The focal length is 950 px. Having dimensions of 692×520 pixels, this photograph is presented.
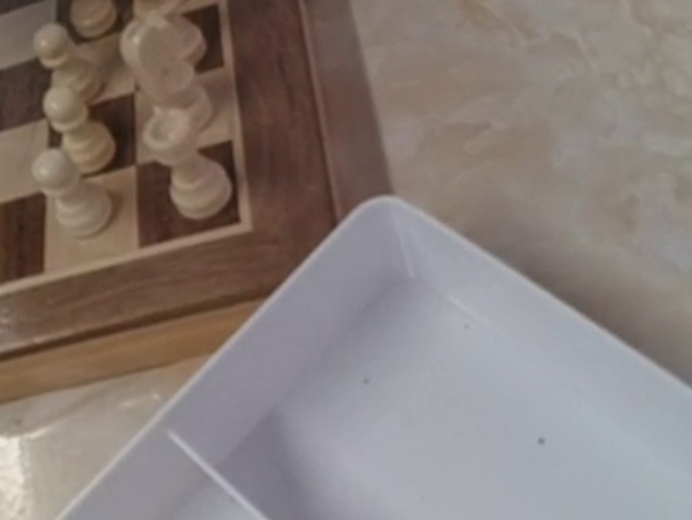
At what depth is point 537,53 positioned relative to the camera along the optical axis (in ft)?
0.997

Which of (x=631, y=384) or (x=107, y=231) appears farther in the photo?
(x=107, y=231)

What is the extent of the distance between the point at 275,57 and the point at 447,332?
0.335ft

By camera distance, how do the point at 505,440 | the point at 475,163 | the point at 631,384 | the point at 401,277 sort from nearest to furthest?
1. the point at 631,384
2. the point at 505,440
3. the point at 401,277
4. the point at 475,163

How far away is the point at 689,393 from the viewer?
0.646 ft

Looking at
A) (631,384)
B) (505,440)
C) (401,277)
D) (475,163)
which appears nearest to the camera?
(631,384)

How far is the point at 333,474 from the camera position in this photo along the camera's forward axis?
24.0cm

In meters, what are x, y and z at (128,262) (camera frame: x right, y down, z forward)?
(-0.060, 0.001, 0.261)

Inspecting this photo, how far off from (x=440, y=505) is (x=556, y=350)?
0.156ft

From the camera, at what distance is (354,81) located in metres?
0.313

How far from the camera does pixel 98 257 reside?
0.264m

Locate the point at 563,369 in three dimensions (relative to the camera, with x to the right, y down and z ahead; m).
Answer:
(0.055, 0.027, 0.236)

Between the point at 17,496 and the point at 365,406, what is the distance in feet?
0.339

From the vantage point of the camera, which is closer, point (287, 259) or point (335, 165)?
point (287, 259)

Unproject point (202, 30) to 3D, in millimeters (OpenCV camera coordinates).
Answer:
(-46, -75, 305)

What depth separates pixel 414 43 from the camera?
317 mm

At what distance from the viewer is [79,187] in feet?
0.849

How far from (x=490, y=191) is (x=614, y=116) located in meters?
0.046

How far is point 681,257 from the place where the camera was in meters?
0.255

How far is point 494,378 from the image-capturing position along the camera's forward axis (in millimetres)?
245

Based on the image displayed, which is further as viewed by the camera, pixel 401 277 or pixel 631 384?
pixel 401 277

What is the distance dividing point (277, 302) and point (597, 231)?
9.5 cm

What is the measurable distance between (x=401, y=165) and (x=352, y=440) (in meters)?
0.090
